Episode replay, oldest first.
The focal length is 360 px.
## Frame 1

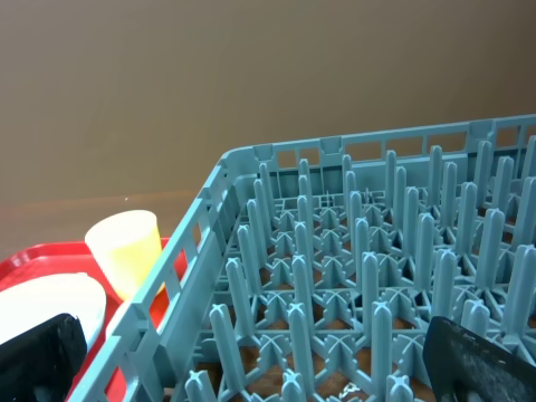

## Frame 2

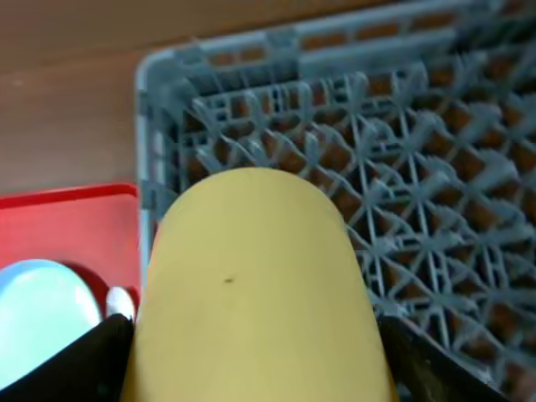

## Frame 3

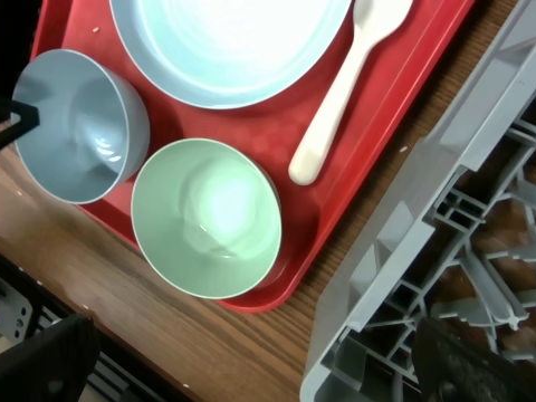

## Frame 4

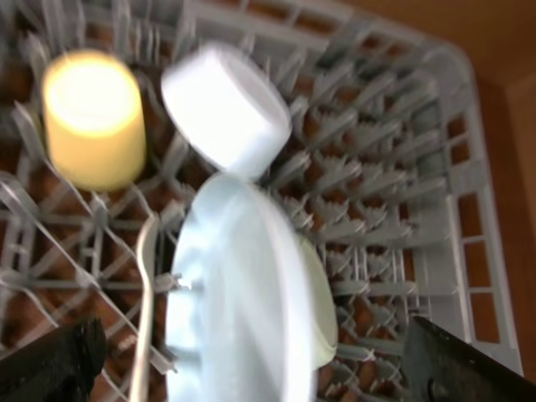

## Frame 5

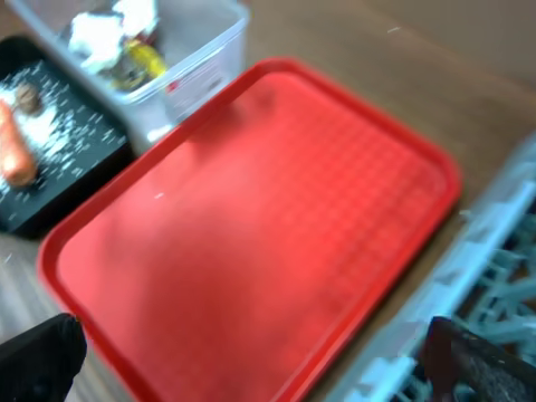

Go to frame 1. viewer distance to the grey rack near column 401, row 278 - 35.2cm.
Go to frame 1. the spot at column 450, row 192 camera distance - 41.8cm.
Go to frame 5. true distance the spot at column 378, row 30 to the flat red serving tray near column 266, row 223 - 35.3cm.
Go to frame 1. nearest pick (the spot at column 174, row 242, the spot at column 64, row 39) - The spot at column 174, row 242.
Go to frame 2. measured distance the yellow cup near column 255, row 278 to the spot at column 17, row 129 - 56.3cm.
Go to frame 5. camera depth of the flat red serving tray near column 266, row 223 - 40.1cm.
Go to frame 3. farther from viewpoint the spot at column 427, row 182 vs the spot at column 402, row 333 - The spot at column 402, row 333.
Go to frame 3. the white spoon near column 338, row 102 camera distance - 24.9cm.
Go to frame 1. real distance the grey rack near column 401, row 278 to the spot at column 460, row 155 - 22.7cm.
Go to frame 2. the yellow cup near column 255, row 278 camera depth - 7.6cm.
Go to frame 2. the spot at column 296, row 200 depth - 9.8cm.
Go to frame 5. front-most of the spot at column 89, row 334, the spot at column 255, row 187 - The spot at column 89, row 334.
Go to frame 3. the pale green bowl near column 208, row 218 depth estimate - 30.6cm.
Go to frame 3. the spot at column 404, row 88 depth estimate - 23.8cm.
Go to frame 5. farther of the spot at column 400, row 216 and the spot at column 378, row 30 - The spot at column 378, row 30.
